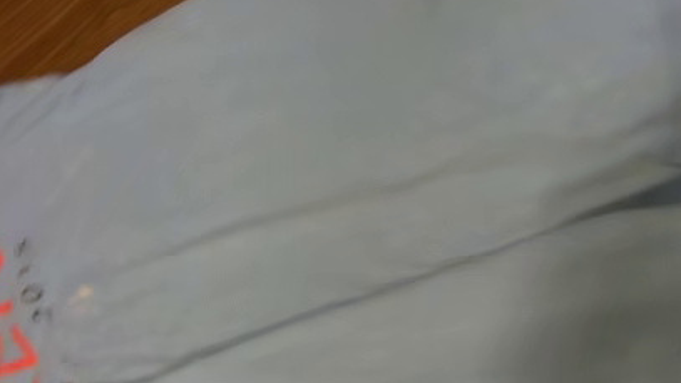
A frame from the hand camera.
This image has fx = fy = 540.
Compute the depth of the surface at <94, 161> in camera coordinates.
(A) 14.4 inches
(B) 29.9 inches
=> A
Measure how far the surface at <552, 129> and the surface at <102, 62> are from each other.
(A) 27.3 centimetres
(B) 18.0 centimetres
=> A
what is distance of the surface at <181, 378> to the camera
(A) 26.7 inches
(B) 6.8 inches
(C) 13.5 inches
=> C
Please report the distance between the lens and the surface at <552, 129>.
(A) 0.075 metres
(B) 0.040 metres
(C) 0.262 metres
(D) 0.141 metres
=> C
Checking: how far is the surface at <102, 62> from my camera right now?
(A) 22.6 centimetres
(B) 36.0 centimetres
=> B
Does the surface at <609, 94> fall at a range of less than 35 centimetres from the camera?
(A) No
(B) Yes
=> B
